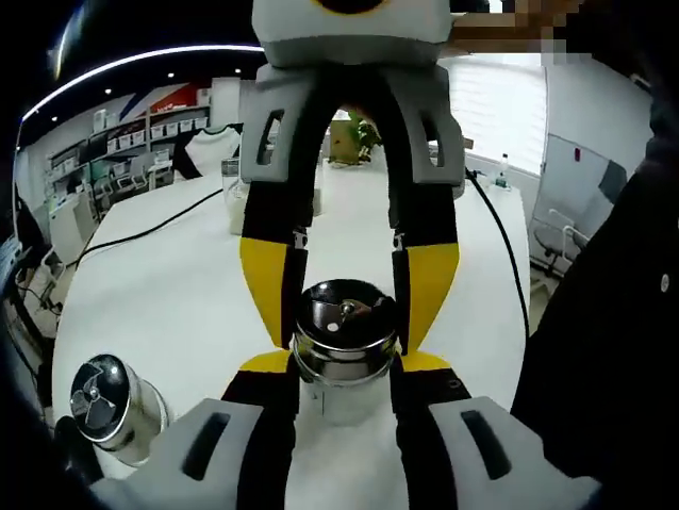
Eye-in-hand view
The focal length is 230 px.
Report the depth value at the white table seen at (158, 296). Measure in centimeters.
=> Close to 19.5cm.
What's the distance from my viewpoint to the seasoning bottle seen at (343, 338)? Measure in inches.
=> Roughly 3.0in.
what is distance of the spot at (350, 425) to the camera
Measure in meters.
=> Looks like 0.113m.
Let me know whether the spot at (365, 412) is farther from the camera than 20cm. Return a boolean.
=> False
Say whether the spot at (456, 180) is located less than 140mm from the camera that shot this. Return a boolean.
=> True
